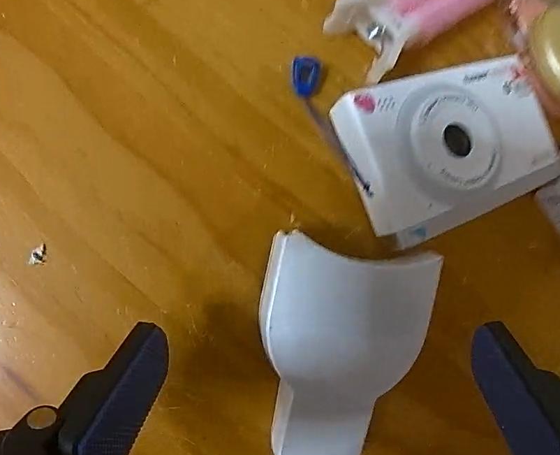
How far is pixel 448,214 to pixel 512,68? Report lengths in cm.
Roughly 8 cm.
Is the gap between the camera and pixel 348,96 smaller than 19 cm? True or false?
True.
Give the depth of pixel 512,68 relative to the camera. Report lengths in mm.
Roughly 162 mm.
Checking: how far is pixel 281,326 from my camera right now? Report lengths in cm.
Roughly 14 cm.
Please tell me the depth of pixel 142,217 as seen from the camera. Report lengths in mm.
Roughly 154 mm.
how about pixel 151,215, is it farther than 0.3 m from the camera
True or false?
False.
